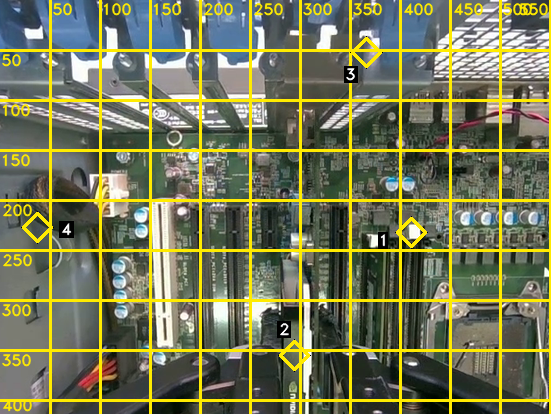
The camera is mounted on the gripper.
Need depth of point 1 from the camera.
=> 0.195 meters.
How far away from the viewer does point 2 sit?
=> 0.131 meters.
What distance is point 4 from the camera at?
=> 0.157 meters.
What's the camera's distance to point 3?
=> 0.098 meters.
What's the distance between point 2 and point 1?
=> 0.102 meters.
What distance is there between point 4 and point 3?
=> 0.154 meters.
